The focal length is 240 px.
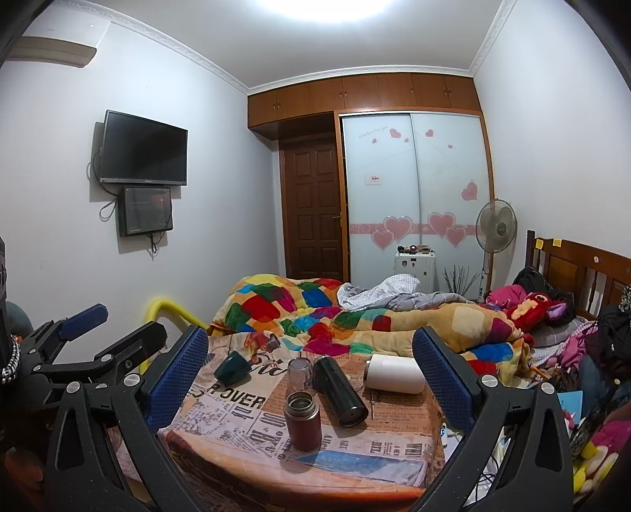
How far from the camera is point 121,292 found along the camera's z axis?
113.8 cm

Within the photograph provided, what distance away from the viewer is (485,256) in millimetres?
1697

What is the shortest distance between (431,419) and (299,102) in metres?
2.813

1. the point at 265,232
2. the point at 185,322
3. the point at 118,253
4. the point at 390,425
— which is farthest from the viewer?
the point at 265,232

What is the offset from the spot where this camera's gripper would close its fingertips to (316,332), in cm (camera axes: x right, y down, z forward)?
(3.4, 25.9, 85.2)

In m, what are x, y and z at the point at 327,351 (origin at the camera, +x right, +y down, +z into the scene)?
(0.073, 0.332, 0.849)

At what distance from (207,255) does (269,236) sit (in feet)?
3.998

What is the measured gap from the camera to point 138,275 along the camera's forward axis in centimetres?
127.6

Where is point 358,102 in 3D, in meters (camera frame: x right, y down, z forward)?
(0.523, -1.625, 2.079)

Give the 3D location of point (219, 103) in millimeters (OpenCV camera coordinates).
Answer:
(-873, -1555, 1929)

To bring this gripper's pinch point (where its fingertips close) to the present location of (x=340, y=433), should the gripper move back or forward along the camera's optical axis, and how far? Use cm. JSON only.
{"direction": "forward", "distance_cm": 26.5}

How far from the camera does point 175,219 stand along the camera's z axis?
1.599 m

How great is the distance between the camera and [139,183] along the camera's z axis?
1184mm

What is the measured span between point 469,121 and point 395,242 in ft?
5.087

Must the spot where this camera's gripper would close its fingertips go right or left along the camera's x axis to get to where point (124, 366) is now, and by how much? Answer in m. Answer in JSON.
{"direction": "left", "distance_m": 0.096}

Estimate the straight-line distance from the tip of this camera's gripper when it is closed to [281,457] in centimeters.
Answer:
39.5

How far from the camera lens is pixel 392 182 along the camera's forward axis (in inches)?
85.85

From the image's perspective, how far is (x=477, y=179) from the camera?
1871 mm

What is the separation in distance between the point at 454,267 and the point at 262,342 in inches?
80.31

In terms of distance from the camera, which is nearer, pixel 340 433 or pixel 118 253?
pixel 340 433

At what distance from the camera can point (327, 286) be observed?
1.406m

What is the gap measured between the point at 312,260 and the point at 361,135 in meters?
1.708

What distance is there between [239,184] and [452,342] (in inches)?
93.63

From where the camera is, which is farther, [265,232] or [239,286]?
[265,232]

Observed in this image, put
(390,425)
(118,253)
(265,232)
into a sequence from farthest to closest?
(265,232)
(118,253)
(390,425)

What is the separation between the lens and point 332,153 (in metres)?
2.908
